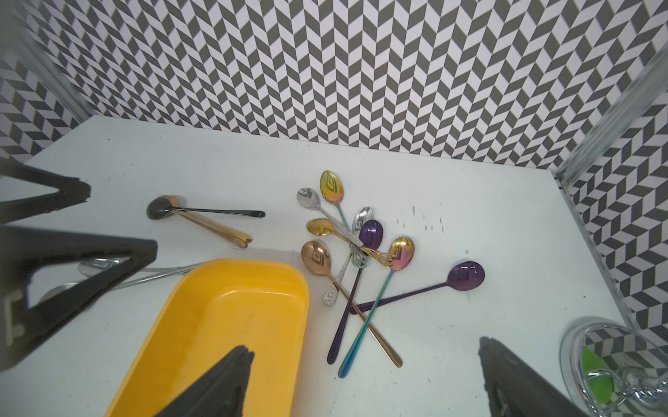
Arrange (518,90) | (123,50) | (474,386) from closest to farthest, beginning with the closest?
(474,386)
(518,90)
(123,50)

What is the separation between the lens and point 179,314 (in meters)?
0.288

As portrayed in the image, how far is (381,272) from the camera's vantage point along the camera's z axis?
0.377m

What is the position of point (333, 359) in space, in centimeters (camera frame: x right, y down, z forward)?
(-1.7, 17.1, 29.8)

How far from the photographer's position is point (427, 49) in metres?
0.402

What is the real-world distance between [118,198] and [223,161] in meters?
0.193

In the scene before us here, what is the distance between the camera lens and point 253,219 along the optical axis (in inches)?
16.67

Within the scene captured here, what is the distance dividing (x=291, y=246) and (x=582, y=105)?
582 mm

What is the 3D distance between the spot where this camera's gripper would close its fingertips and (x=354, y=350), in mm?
241

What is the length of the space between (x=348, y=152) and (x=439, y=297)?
0.348 m

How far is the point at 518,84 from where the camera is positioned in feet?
1.382

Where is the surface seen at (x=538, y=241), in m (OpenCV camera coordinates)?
(0.351, 0.043, 0.429)

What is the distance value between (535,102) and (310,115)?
0.442 metres

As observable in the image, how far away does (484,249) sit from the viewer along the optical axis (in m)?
0.416

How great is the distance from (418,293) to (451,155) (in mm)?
338

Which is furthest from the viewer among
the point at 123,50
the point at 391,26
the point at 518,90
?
the point at 123,50

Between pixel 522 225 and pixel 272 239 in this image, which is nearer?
pixel 272 239

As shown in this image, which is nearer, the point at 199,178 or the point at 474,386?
the point at 474,386

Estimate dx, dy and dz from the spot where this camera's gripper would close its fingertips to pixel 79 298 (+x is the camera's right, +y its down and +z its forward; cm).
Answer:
(-16.4, -0.6, 4.4)

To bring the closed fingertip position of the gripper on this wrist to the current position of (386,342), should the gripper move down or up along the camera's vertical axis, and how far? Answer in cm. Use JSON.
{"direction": "down", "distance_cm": 10.8}

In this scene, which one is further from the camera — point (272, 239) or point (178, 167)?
point (178, 167)

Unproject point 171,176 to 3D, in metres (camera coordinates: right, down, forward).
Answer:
(-0.362, -0.077, 0.478)

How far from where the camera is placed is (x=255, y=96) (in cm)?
50.4

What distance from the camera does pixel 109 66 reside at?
0.502 meters

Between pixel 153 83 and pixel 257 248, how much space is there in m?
0.445

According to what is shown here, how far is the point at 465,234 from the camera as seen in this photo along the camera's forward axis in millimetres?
433

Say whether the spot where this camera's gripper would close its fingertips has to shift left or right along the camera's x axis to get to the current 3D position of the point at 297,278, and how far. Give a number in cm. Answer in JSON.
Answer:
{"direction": "left", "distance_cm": 6.8}
